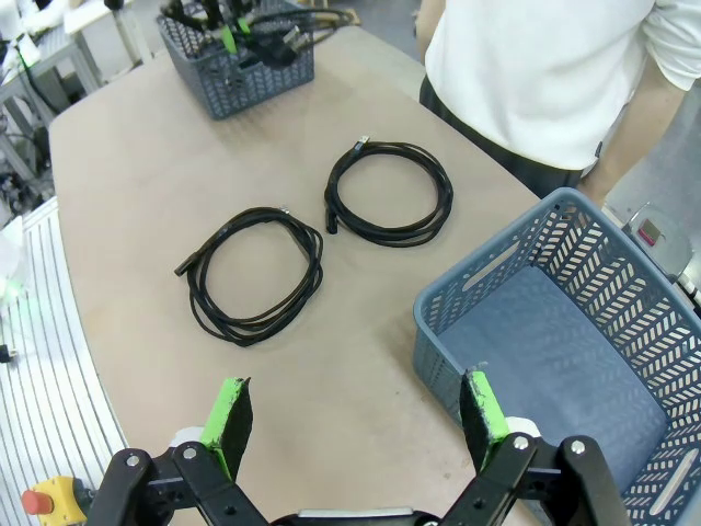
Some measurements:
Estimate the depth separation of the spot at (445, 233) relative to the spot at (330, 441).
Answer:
Approx. 0.115 m.
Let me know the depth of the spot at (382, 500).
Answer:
Approx. 0.331 m.
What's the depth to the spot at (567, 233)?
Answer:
Approx. 0.379 m.
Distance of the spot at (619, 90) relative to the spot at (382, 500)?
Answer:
Approx. 0.580 m.
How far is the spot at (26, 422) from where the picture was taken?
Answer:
Approx. 0.491 m.
